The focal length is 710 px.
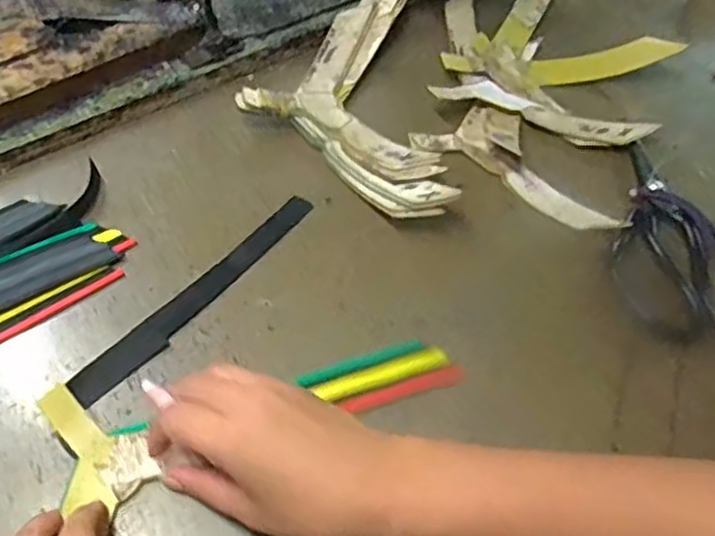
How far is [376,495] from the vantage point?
12.59 inches

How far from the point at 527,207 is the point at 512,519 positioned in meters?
0.248

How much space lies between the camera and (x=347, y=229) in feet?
1.602

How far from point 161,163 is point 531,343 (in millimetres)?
285

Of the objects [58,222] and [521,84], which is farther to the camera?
[521,84]

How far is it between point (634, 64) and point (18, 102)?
47.7cm

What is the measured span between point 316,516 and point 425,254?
0.696 feet

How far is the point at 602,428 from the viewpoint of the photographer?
420mm

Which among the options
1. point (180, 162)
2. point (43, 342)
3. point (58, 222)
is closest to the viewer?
point (43, 342)

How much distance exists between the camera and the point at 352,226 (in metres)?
0.489

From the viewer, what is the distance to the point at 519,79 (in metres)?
0.588

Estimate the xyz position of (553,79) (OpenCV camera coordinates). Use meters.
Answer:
(0.160, -0.156, 0.595)

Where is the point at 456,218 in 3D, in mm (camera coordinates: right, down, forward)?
(68, -35, 500)

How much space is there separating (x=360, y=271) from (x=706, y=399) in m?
0.217

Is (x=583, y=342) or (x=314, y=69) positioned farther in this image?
(x=314, y=69)

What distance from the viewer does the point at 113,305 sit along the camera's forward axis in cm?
43.6

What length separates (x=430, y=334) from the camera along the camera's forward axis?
0.446 m

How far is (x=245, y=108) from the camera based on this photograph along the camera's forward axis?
52.0 cm

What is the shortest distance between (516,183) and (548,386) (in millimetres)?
159

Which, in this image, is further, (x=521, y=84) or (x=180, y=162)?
(x=521, y=84)

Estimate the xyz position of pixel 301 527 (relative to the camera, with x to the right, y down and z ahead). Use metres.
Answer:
(-0.026, 0.118, 0.325)

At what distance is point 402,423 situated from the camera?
0.408 m

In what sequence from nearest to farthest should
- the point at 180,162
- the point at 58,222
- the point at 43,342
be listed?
the point at 43,342 → the point at 58,222 → the point at 180,162
